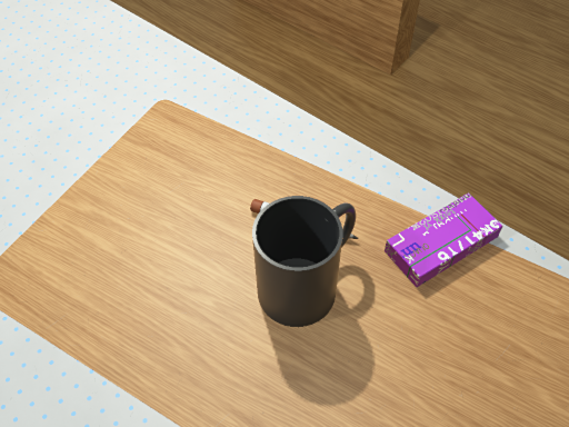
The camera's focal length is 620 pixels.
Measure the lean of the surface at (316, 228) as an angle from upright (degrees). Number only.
0
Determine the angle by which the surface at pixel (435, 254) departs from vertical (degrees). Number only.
90
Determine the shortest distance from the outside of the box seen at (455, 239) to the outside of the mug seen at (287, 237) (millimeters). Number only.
40
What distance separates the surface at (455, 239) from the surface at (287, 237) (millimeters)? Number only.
170
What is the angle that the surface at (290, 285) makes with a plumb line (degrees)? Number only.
0
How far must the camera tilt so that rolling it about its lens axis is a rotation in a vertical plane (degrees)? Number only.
54
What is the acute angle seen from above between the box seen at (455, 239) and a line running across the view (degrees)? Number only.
33
